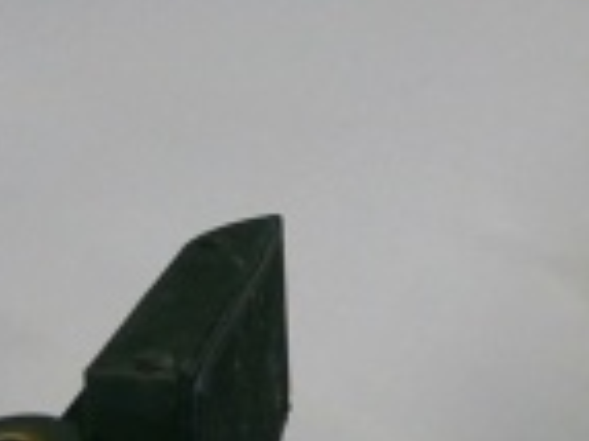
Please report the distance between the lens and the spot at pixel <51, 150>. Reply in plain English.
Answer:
Measured from the camera, the spot at pixel <51, 150> is 379 mm away.
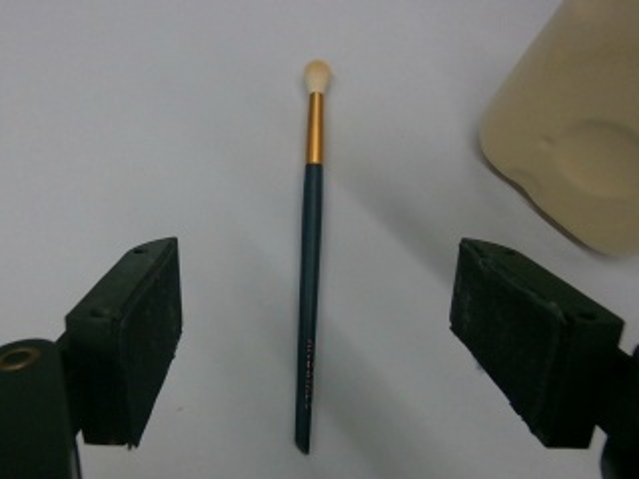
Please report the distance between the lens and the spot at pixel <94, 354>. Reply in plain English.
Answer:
Measured from the camera, the spot at pixel <94, 354> is 64 mm away.
